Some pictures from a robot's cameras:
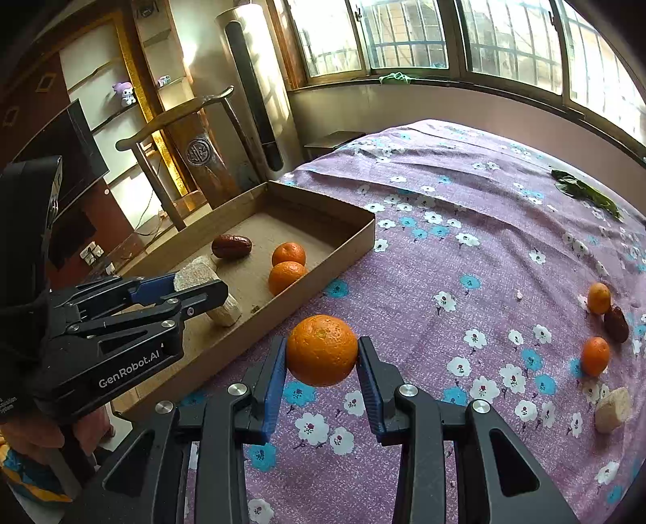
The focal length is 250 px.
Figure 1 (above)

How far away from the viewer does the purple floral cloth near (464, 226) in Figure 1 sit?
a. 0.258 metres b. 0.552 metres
a.
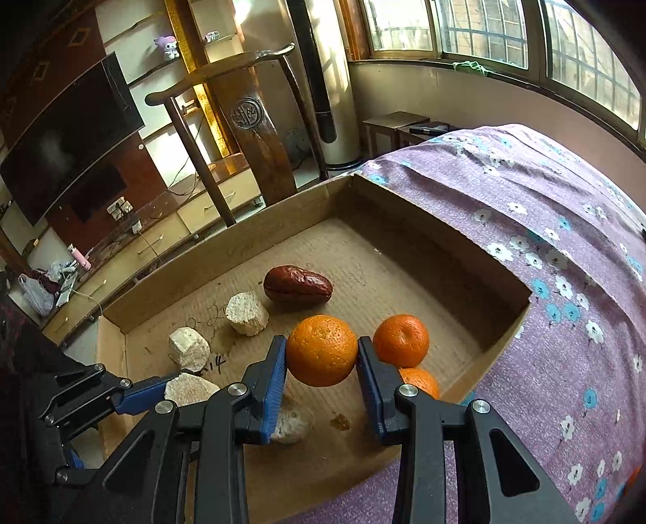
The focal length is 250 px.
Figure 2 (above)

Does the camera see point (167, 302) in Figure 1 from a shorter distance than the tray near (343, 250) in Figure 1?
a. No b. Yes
b.
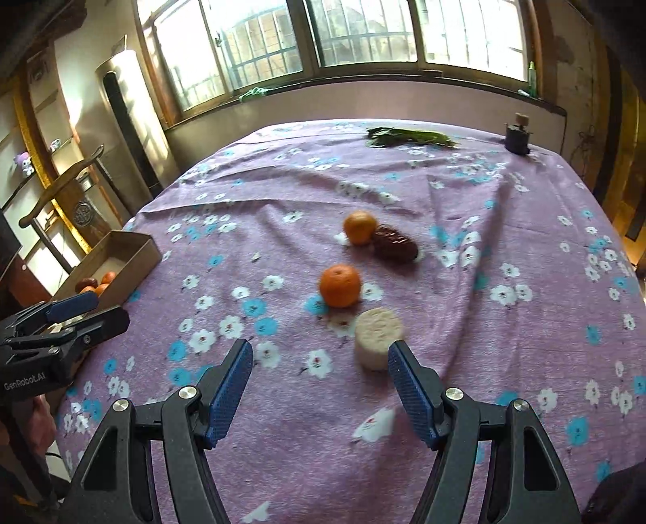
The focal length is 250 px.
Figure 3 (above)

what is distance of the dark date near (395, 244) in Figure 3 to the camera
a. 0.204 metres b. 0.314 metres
a.
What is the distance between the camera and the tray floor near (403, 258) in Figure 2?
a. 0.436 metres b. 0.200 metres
b.
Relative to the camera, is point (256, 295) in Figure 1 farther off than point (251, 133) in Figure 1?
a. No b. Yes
a.
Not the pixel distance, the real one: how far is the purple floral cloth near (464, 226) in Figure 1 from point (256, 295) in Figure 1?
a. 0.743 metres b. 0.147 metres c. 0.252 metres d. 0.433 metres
c.
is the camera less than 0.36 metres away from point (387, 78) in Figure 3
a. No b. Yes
a.
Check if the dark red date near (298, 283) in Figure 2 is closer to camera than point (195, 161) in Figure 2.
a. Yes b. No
a.
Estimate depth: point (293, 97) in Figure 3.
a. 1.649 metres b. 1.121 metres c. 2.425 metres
b.
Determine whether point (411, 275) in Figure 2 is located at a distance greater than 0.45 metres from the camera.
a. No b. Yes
a.
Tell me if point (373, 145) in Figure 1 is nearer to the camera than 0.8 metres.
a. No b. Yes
b.
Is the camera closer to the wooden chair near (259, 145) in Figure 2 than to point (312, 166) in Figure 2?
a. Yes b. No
a.
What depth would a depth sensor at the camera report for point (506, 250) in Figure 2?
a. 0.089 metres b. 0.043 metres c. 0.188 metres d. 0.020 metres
c.
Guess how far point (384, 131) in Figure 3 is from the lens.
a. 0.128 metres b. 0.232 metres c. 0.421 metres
c.
